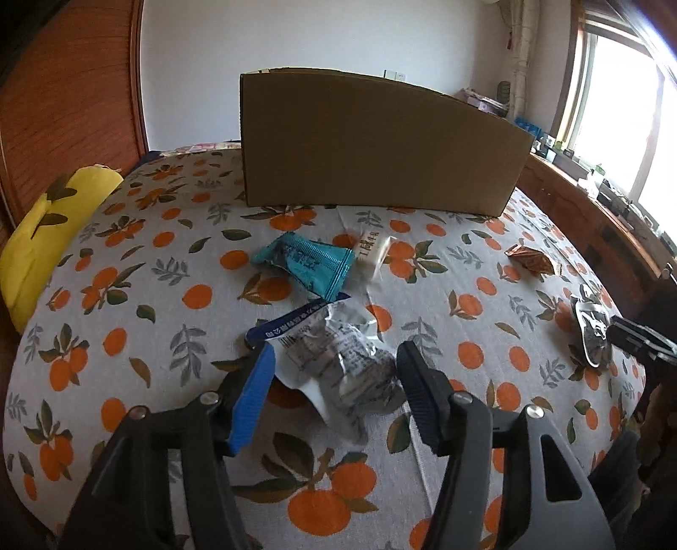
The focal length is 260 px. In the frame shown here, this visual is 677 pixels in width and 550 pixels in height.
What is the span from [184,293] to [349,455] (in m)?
0.136

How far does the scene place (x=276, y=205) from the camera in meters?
0.226

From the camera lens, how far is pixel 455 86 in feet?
4.985

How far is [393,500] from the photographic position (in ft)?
0.273

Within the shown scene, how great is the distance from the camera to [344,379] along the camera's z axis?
0.107m

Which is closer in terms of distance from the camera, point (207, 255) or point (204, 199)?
point (207, 255)

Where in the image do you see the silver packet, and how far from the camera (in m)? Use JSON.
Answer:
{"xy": [339, 360], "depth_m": 0.111}

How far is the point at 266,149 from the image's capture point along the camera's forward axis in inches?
7.18

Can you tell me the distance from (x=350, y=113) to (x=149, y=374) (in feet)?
0.720

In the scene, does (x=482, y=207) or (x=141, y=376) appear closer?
(x=141, y=376)

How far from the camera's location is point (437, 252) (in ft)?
0.685

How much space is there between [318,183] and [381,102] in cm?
8.9

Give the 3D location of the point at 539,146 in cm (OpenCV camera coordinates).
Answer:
(134.1, -89.2, 115.0)

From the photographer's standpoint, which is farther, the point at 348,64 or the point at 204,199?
the point at 348,64

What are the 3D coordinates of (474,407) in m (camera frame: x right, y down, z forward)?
(0.043, 0.039, 0.065)

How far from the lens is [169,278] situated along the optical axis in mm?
155

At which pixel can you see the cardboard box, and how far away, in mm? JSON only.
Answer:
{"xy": [377, 148], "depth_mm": 196}

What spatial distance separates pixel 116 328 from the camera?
12.0cm

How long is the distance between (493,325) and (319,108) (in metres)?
0.204
